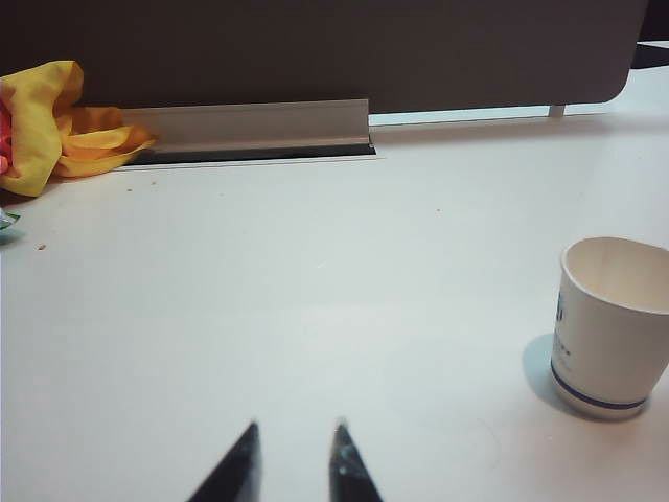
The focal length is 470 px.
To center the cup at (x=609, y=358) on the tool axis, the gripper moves 14.5 cm to the right and 8.7 cm down.
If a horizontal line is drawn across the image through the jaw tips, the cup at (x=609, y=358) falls above it.
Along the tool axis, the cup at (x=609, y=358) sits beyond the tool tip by 12.5 cm.
